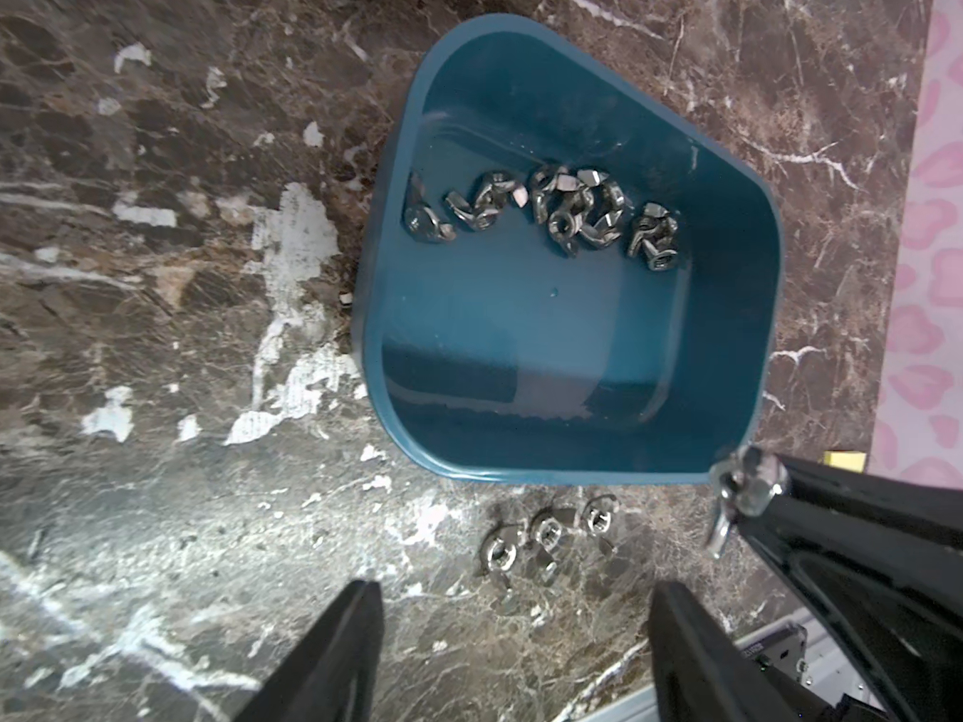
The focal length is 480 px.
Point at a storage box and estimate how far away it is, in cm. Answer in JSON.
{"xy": [513, 359], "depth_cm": 26.1}
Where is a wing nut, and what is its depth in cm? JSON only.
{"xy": [742, 491], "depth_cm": 12.0}
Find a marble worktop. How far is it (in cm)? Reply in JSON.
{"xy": [70, 293], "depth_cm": 16.4}
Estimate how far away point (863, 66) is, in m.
0.457
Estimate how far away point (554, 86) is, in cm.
20.8
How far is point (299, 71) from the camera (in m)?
0.196
